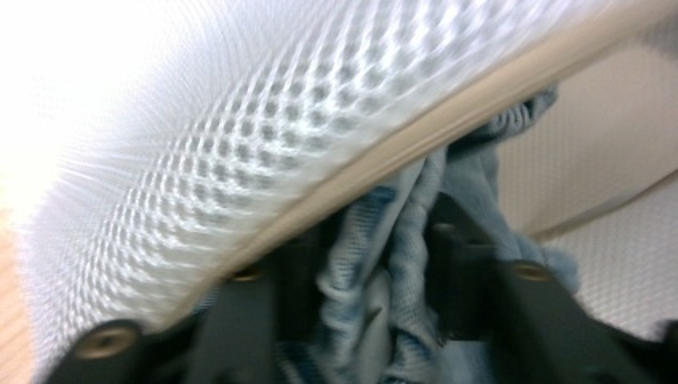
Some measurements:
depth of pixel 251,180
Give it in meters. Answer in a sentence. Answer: The camera is separated from pixel 251,180 by 0.067 meters.
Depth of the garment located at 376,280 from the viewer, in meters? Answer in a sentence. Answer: The range from the camera to the garment located at 376,280 is 0.080 meters.
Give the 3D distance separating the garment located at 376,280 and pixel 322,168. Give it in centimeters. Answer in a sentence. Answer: The estimated distance from pixel 322,168 to the garment located at 376,280 is 3.1 centimeters.
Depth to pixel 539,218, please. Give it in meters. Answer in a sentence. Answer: In camera coordinates, pixel 539,218 has a depth of 0.195 meters.
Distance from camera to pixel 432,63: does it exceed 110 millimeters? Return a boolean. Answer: False
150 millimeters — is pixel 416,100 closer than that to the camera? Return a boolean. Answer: True
